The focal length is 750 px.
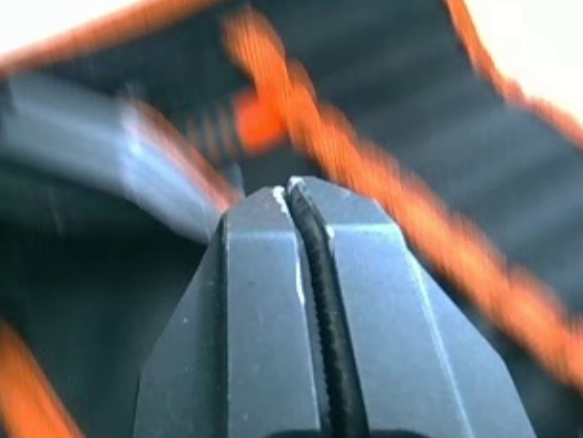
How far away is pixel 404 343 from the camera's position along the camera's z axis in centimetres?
6.6

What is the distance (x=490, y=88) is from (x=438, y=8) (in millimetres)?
30

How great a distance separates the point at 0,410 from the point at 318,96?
0.386 ft

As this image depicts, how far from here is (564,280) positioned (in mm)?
185

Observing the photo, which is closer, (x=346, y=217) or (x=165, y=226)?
(x=346, y=217)

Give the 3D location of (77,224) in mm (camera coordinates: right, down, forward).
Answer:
(-42, 1, 145)

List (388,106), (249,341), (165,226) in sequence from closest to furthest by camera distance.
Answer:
1. (249,341)
2. (165,226)
3. (388,106)

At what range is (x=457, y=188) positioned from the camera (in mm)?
201

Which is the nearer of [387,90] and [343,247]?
[343,247]

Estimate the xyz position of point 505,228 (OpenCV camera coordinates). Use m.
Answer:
(0.053, 0.002, 0.194)

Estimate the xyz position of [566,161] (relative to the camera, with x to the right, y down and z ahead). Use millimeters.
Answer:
(76, -16, 217)

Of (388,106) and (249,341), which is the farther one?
(388,106)

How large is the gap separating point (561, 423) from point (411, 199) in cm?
6.1

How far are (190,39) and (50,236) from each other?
75 millimetres

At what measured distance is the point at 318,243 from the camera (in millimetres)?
76

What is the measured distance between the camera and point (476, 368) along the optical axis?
0.220 ft

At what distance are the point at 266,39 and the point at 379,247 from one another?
0.15 metres

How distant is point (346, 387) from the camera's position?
63mm

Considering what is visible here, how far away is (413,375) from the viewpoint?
2.52 inches

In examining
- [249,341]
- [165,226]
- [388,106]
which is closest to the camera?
[249,341]

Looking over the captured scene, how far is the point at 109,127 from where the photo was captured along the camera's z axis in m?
0.15

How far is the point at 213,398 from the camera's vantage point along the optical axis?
0.207 feet

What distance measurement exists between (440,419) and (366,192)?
135 millimetres
